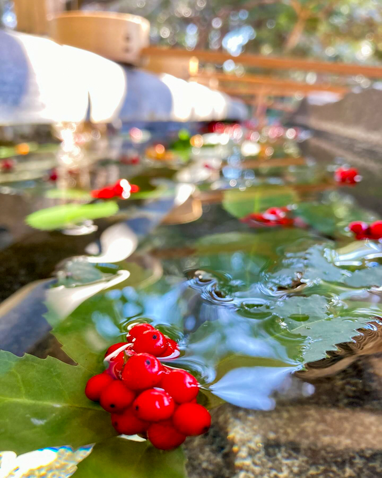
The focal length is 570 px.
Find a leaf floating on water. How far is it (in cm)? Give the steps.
Pixel: (70, 215)
Edge pixels: (26, 222), (118, 207)
Size in the image = sqrt((118 - 26)**2 + (222 - 207)**2) = 93 px
Physical size ~ 6.9 cm
Distance from the camera = focal length * physical size / size in the image = 570 * 6.9 / 93 = 42.3 cm
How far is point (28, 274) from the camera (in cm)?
33.7
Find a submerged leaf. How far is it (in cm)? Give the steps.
Pixel: (258, 200)
Edge pixels: (222, 204), (296, 194)
Size in the image = sqrt((296 - 222)**2 + (204 - 194)**2) = 75 px
Physical size ~ 6.1 cm
Distance from the camera = focal length * physical size / size in the image = 570 * 6.1 / 75 = 46.4 cm
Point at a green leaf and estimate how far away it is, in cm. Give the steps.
Pixel: (326, 333)
Edge pixels: (281, 334), (372, 320)
Size in the image = sqrt((372 - 281)**2 + (334 - 320)**2) = 92 px
Physical size ~ 4.5 cm
Distance from the camera = focal length * physical size / size in the image = 570 * 4.5 / 92 = 27.9 cm
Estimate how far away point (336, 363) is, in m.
0.272
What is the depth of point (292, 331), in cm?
28.4
